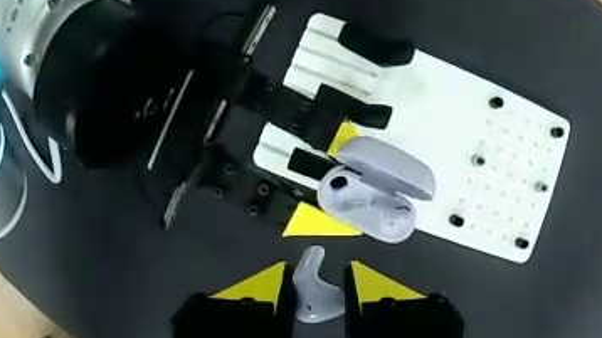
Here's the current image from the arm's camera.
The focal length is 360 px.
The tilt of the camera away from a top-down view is 6 degrees.
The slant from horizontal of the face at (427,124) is 0 degrees.
